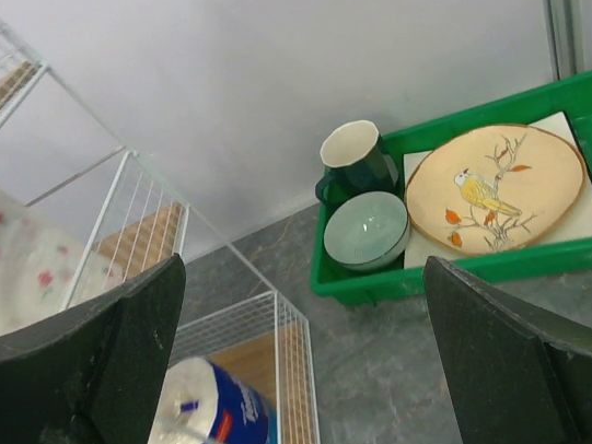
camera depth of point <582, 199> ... 17.3 inches.
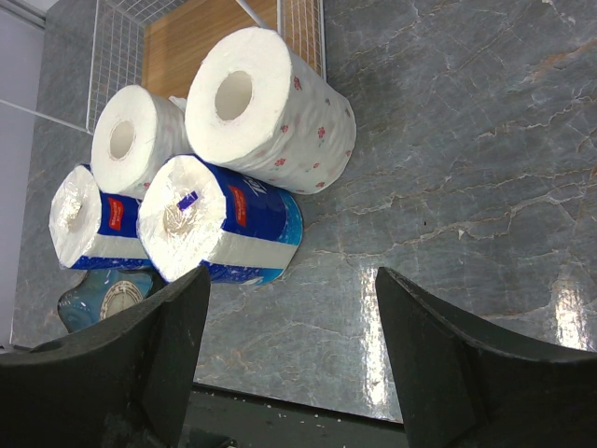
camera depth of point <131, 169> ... 13.2 inches.
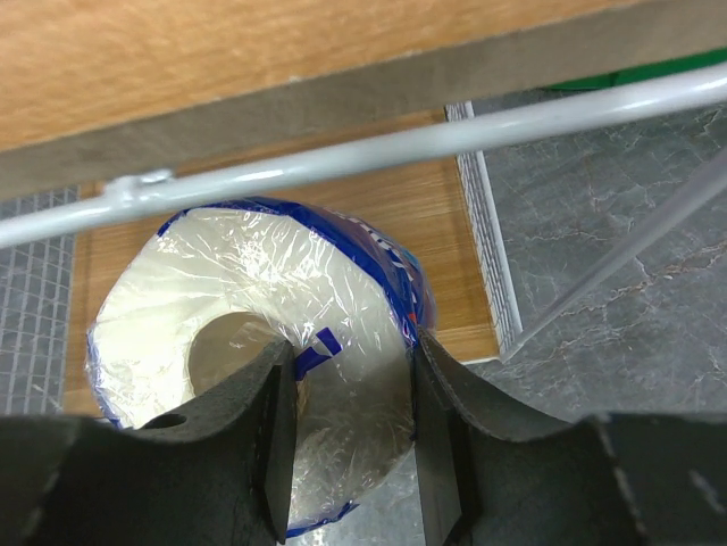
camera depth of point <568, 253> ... 11.2 inches.
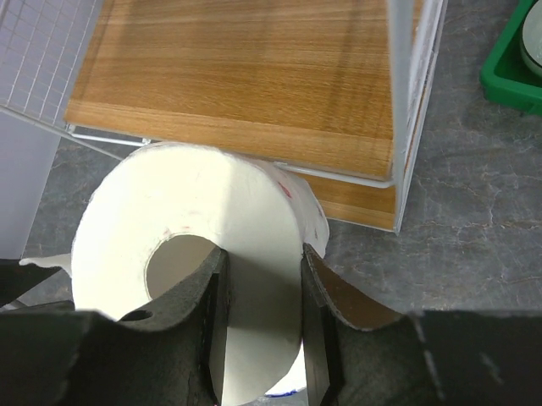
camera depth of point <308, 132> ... 8.1 inches.
